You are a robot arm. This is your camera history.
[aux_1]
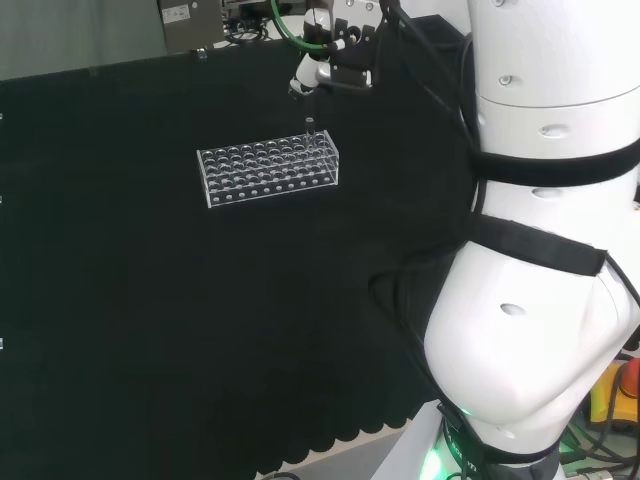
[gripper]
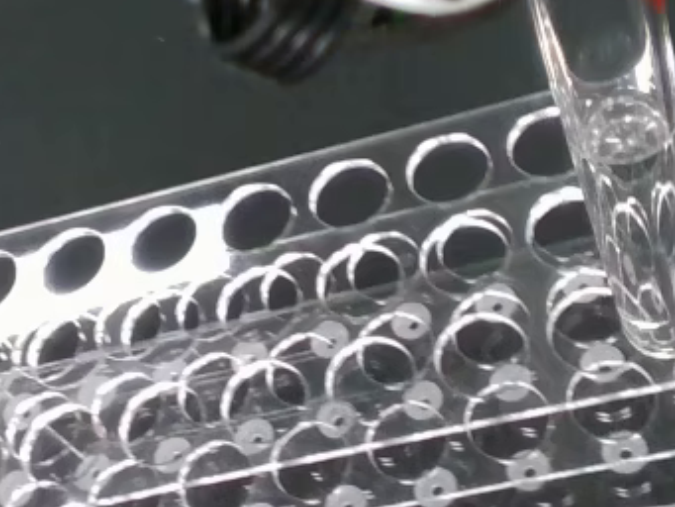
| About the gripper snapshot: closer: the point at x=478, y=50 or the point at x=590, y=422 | The point at x=590, y=422 |
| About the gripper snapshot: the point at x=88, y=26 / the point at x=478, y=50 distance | 0.15 metres |
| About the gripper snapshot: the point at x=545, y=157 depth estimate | 0.33 metres |
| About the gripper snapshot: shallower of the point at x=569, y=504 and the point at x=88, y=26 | The point at x=569, y=504 |
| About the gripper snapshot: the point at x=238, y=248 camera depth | 0.30 metres |
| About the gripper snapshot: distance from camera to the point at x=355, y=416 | 0.30 metres |
